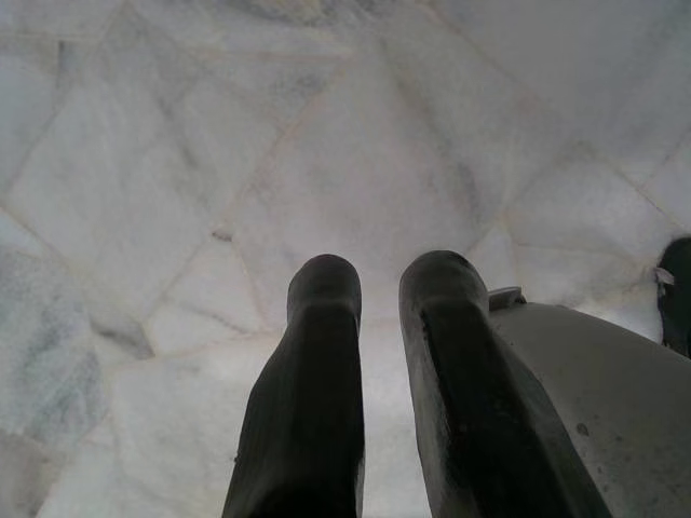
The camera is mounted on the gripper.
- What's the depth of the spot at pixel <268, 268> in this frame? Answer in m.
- 0.622 meters
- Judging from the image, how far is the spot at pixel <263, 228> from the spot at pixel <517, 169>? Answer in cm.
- 34.7 centimeters
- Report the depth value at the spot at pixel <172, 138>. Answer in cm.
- 62.1 centimeters
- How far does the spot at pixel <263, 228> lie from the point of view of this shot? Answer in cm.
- 61.5 centimeters
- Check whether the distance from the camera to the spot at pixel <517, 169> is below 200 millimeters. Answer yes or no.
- no
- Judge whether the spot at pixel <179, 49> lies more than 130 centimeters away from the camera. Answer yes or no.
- no
